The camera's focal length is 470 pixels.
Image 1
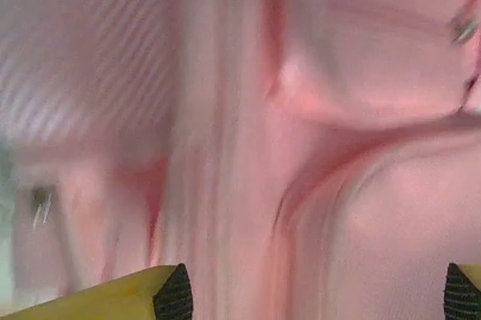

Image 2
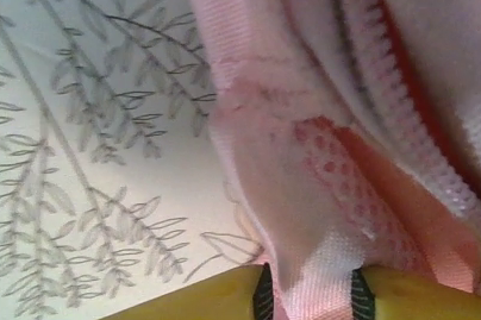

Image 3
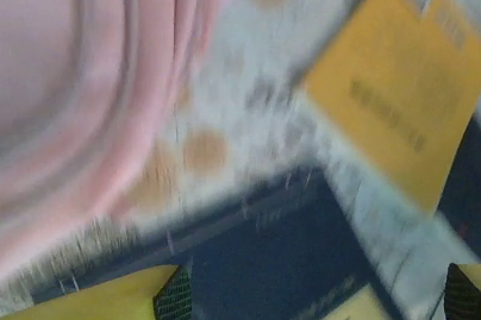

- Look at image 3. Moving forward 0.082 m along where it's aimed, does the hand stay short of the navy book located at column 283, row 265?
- Yes.
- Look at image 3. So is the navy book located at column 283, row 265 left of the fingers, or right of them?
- Left.
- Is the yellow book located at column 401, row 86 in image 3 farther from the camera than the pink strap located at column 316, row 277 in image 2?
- Yes.
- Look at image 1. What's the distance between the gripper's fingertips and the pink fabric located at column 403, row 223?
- 0.108 m.
